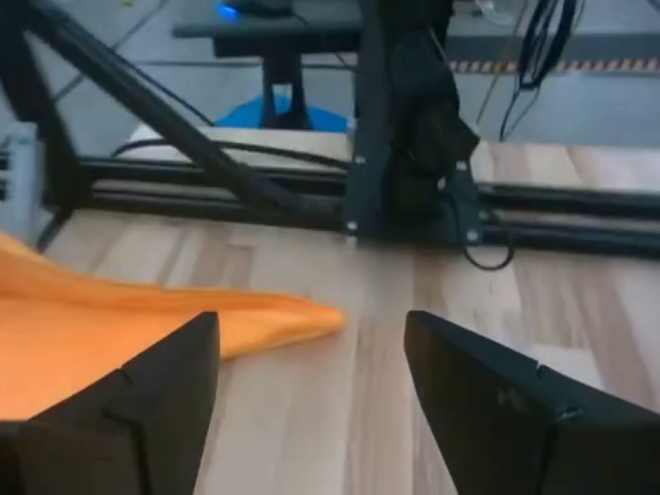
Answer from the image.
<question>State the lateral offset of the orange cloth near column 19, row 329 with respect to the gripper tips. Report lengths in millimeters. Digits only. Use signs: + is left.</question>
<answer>216</answer>
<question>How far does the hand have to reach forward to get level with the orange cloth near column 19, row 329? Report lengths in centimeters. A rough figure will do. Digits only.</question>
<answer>22</answer>
